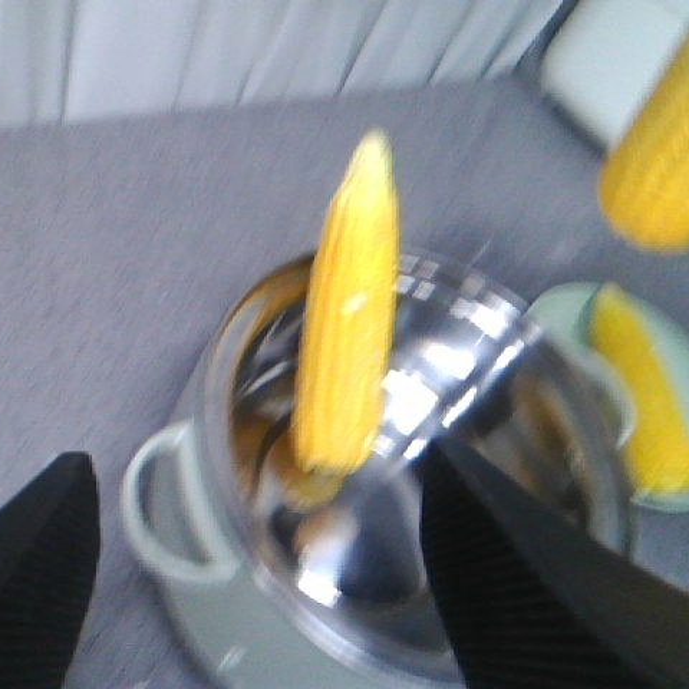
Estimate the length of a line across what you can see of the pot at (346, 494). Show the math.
Physical size ≈ 26.4 cm
Endpoints: (183, 630), (543, 333)
Size in the image = √((543 − 183)² + (630 − 333)²) = 467 px
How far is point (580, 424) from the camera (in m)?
0.41
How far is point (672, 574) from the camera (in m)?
0.52
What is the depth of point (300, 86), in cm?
74.7
